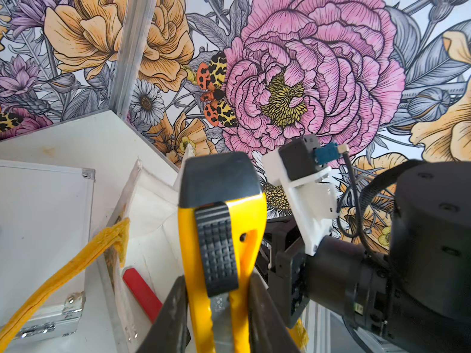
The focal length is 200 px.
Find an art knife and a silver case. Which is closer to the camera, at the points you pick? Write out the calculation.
Art knife: at (223, 236), depth ≈ 6.8 cm
Silver case: at (13, 218), depth ≈ 20.6 cm
Depths: 6.8 < 20.6
Closer to the camera: art knife
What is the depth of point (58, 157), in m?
0.44
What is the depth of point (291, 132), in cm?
46.5
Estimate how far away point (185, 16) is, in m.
0.45
